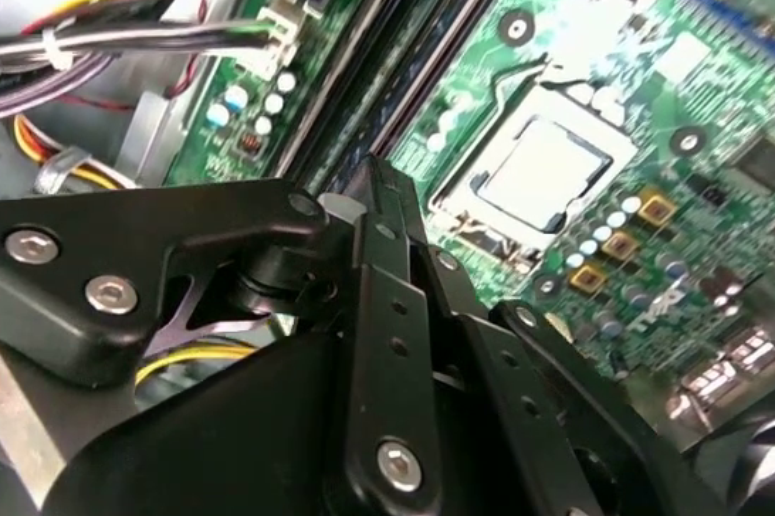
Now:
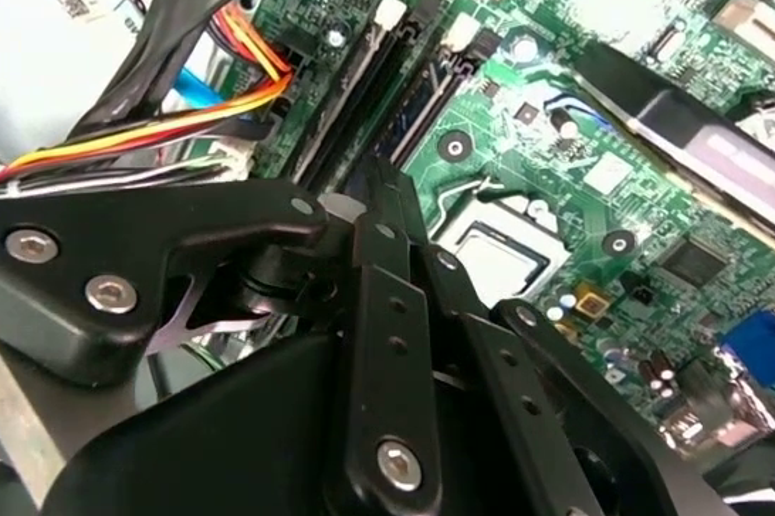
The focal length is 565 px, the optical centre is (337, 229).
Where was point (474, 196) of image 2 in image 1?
[536, 84]
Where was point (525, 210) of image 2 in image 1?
[590, 101]
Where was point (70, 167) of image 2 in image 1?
[113, 16]
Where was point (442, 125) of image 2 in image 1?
[503, 3]
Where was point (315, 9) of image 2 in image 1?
out of view
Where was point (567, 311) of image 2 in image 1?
[628, 218]
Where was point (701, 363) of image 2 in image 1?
[769, 280]
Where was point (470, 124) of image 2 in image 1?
[534, 1]
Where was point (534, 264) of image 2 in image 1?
[597, 162]
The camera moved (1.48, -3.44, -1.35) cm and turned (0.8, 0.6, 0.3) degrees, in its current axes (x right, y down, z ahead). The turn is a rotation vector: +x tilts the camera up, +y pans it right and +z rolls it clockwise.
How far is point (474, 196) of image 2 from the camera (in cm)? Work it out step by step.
In image 1: (536, 84)
Lens distortion: small
Corrected for the turn = (536, 84) rotated by (-0.8, -0.6, -0.3) degrees = (528, 92)
Parallax in y = 92 - 196 = -104 px
Pixels from centre = 92 - 229 = -137 px
Depth = (focal length * move down - pixels from centre * move ahead) / parallax = (565 * (-3.44) - (-137) * (-1.35)) / (-104) = (-1943.6 - 184.95) / (-104) = -2128.55 / (-104) = 20.5 cm
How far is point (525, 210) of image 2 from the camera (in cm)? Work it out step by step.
In image 1: (590, 101)
Lens distortion: small
Corrected for the turn = (590, 101) rotated by (-0.8, -0.6, -0.3) degrees = (582, 109)
Parallax in y = 109 - 210 = -101 px
Pixels from centre = 109 - 229 = -120 px
Depth = (focal length * move down - pixels from centre * move ahead) / parallax = (565 * (-3.44) - (-120) * (-1.35)) / (-101) = (-1943.6 - 162) / (-101) = -2105.6 / (-101) = 20.8 cm
